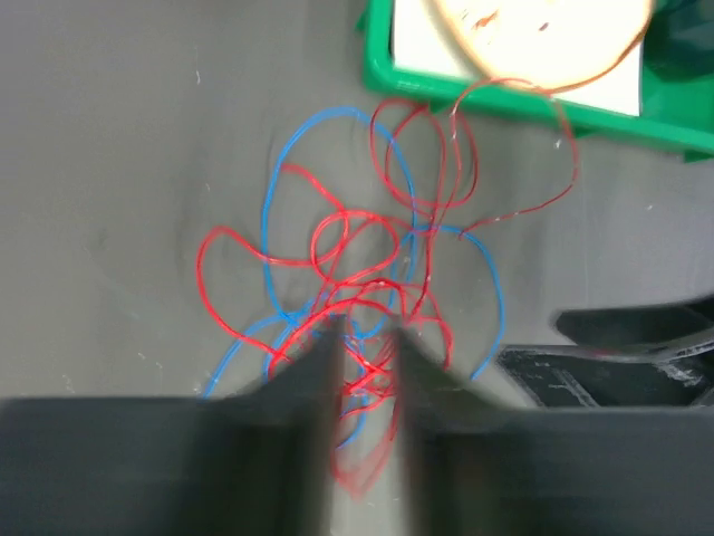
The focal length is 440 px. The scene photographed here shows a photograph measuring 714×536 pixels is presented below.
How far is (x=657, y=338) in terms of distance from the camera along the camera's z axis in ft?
0.860

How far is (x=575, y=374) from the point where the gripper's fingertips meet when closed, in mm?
122

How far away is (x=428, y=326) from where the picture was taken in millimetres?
328

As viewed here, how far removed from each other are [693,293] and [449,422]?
1.563 ft

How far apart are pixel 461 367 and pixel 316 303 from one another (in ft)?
0.418

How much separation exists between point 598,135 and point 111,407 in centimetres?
41.2

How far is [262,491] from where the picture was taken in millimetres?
45

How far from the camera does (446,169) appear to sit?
0.323m

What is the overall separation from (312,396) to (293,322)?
0.728 ft

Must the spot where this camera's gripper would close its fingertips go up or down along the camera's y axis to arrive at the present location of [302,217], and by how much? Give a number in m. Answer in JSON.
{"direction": "up", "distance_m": 0.054}

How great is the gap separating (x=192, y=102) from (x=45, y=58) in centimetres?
7.9

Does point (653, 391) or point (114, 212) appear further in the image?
point (114, 212)

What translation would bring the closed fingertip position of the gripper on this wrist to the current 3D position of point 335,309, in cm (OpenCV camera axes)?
(-2.0, 1.0, 15.7)

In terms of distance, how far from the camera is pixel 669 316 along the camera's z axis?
10.10 inches

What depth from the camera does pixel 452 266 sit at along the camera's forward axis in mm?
330

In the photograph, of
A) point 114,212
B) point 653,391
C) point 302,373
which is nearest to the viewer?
point 302,373

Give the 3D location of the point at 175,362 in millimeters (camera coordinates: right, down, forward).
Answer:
(-119, 60, 277)

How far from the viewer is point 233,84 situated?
0.274m

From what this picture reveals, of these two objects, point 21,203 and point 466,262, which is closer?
point 21,203

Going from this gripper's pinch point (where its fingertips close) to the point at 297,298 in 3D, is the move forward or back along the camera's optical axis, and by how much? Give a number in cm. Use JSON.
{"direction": "forward", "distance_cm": 14.8}

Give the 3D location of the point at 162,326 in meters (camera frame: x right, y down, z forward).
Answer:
(-0.126, 0.036, 0.273)

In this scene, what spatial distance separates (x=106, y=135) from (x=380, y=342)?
22.0 centimetres

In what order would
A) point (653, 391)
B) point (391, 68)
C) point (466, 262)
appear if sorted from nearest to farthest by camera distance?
point (653, 391)
point (391, 68)
point (466, 262)

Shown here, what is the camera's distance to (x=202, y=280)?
0.912ft

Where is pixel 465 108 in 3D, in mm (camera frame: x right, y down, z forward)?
(76, -118, 320)

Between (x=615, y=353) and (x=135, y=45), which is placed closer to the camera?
(x=615, y=353)

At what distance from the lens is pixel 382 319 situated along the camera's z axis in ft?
1.038
